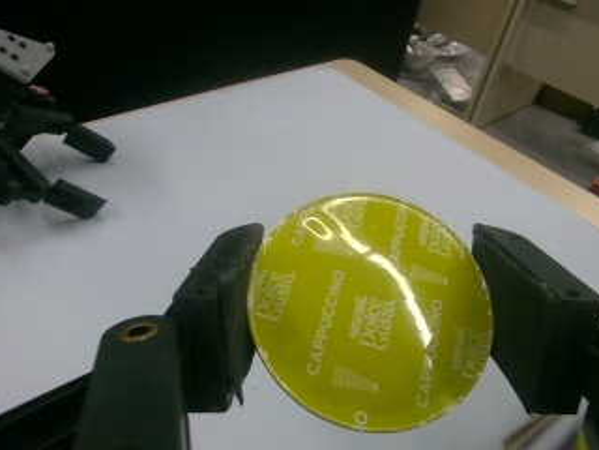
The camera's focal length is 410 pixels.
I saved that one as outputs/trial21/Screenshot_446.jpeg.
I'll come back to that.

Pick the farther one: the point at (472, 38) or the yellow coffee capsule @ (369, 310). point at (472, 38)
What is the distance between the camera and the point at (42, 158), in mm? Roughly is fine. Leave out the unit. 413
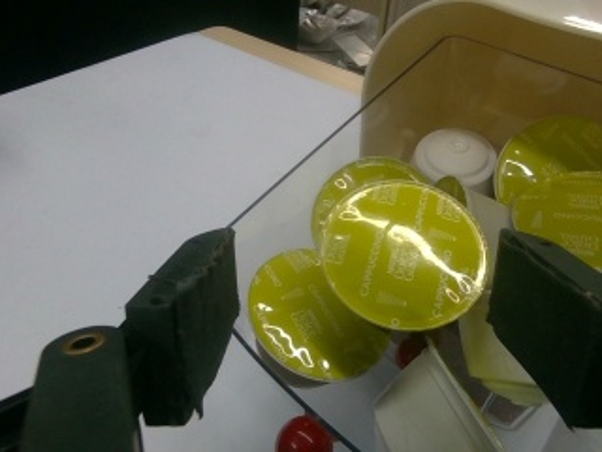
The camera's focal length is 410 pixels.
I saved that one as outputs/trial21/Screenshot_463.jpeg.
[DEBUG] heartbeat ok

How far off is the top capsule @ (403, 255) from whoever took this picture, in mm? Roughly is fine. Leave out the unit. 122
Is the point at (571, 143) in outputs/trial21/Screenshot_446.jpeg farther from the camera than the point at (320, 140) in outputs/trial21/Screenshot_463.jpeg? yes
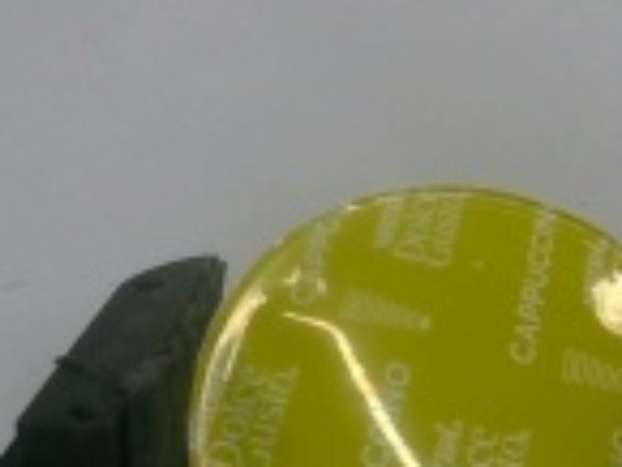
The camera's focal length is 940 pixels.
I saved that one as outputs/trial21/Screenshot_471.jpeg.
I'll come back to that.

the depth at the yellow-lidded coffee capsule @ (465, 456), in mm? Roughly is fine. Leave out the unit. 69
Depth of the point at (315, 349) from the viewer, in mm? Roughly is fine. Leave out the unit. 74
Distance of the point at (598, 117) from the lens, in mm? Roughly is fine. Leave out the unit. 155
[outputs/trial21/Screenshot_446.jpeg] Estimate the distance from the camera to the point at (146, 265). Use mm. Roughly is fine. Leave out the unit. 330
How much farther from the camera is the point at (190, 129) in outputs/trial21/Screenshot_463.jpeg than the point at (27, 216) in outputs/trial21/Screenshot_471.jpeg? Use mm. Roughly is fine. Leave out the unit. 309
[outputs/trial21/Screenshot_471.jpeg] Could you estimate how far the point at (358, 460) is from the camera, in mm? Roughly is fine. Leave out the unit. 69
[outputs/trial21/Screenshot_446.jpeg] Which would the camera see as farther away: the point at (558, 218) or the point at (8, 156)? point at (558, 218)
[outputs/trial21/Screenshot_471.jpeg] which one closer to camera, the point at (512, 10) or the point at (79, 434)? point at (79, 434)
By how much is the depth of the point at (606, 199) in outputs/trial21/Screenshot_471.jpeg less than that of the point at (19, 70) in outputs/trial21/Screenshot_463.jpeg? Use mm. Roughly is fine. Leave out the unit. 646
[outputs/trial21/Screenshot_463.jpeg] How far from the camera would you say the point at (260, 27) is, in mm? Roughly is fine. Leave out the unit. 1305
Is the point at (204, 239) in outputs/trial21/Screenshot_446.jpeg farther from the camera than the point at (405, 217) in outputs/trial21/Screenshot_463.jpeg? yes
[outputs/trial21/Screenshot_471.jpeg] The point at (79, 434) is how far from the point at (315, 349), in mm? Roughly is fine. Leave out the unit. 19
